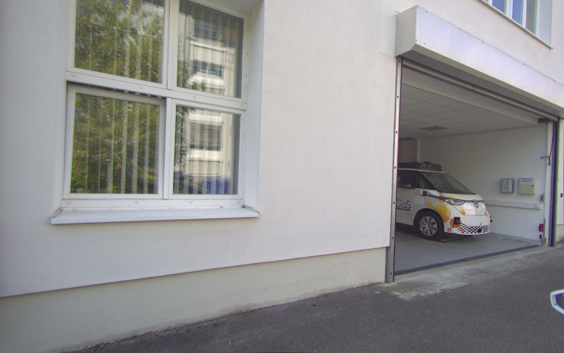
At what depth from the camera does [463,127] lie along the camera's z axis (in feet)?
29.5

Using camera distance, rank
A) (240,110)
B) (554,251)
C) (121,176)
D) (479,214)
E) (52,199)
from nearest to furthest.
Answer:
(52,199) → (121,176) → (240,110) → (554,251) → (479,214)

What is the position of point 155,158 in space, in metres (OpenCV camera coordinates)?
(-1.36, -0.21, 3.06)

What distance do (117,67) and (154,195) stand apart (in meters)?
1.25

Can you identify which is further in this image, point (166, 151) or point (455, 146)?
point (455, 146)

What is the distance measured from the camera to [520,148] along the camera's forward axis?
7908 millimetres

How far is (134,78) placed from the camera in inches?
113

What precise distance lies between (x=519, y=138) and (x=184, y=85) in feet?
29.7

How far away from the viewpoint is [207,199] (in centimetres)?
330

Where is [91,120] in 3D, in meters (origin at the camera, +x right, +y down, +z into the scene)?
(-4.68, -1.37, 7.04)

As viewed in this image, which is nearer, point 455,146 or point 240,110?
point 240,110

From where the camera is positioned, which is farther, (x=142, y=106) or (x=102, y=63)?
(x=142, y=106)

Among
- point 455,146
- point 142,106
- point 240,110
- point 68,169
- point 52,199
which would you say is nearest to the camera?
point 52,199

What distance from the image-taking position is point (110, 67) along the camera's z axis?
2784mm

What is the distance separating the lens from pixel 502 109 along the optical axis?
6.80m

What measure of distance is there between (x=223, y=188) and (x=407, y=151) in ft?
31.0

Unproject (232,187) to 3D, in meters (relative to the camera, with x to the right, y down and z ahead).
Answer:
(-0.62, 0.11, 3.49)

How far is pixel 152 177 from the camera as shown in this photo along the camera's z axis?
303 cm

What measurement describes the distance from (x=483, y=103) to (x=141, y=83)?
6780mm

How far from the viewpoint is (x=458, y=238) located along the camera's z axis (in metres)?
7.33

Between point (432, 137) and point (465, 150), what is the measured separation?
1207 mm

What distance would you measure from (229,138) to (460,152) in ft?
28.0

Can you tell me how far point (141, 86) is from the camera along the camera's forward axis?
308 cm
